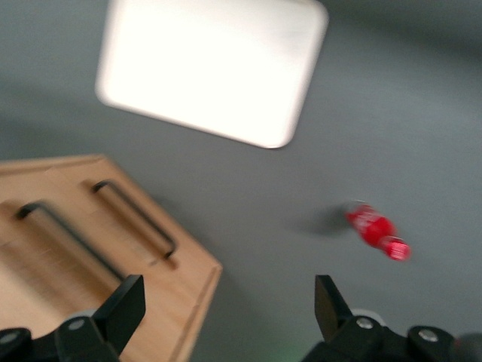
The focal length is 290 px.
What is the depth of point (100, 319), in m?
0.106
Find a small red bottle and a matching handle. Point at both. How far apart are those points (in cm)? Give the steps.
Small red bottle: pixel (375, 229), depth ≈ 46.1 cm
Matching handle: pixel (106, 182), depth ≈ 49.3 cm
Gap in the image plane ≈ 45.0 cm
Depth gap = 49.3 − 46.1 = 3.2 cm
Straight-line distance = √(gap in the image plane² + depth gap²) = √(45.0² + 3.2²) = 45.1 cm
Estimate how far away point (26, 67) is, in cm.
56.7
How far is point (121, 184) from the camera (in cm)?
55.3
